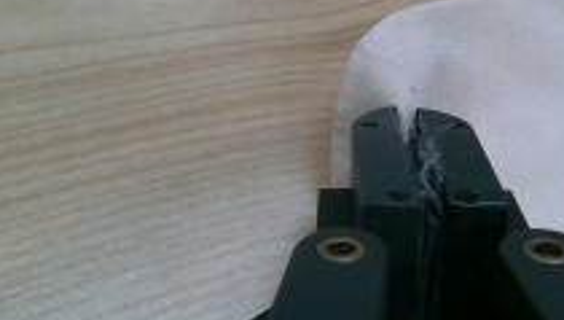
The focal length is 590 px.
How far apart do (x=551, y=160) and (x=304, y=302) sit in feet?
0.26

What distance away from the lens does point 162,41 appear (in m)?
0.13

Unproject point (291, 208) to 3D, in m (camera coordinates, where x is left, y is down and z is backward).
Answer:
(-0.002, 0.010, -0.118)

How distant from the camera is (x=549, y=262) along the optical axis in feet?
0.22

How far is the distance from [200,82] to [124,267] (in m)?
0.04

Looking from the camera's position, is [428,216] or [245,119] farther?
[245,119]

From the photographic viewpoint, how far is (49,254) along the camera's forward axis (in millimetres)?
108

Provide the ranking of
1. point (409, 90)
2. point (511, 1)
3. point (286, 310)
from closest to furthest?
point (286, 310) < point (409, 90) < point (511, 1)

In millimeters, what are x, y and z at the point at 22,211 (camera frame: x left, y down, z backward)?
(46, 9, -111)

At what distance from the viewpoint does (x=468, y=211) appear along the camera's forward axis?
0.08 metres

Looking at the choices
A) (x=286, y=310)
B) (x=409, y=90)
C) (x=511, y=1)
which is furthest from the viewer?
(x=511, y=1)

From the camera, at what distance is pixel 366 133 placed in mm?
94

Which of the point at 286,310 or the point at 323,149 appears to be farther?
the point at 323,149

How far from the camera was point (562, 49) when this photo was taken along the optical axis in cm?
13.3

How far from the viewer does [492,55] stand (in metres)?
0.13

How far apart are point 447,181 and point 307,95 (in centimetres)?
5.5

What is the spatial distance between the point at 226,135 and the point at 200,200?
0.051ft

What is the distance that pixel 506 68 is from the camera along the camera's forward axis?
12.6 cm

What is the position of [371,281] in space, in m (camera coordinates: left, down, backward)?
(-0.010, 0.014, -0.066)

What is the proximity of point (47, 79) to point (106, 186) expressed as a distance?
1.08 inches

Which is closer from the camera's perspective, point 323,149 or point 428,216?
point 428,216

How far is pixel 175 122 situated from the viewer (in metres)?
0.12

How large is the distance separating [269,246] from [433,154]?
39mm
